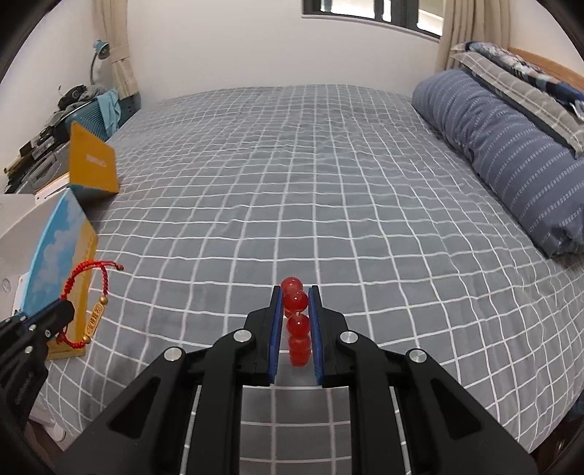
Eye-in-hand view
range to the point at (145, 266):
257 millimeters
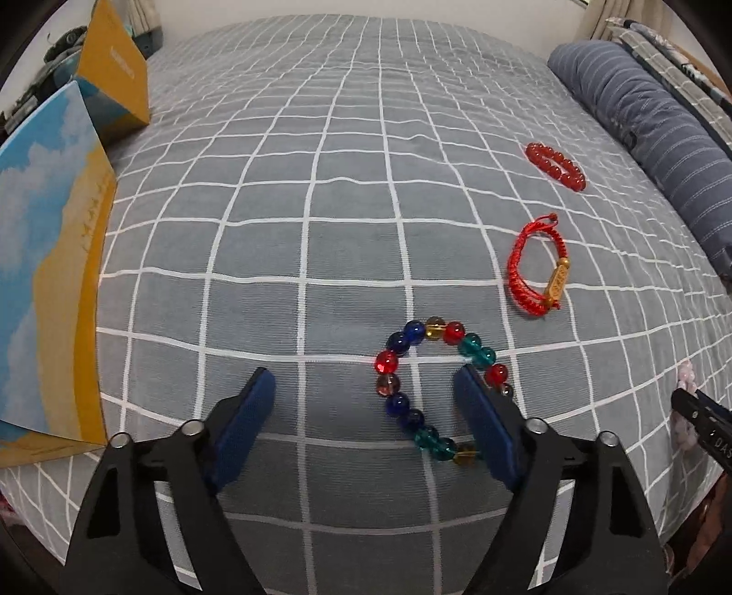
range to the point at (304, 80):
293 millimeters
